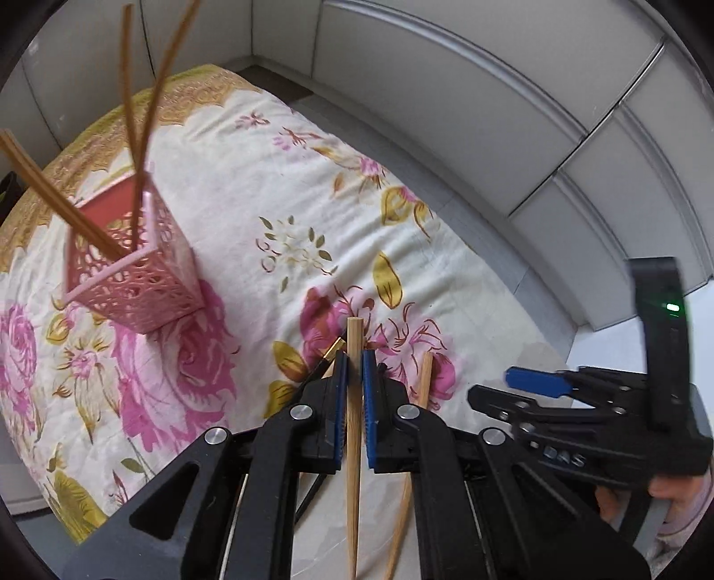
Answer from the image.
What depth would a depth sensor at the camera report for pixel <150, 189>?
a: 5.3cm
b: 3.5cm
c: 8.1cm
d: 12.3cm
d
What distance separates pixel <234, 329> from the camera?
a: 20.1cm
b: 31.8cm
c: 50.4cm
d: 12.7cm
a
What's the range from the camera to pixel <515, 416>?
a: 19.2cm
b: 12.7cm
b
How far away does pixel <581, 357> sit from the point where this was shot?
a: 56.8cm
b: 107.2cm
a
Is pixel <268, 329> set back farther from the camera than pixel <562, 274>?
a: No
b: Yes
a
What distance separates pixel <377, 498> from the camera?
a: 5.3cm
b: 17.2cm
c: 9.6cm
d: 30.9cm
b
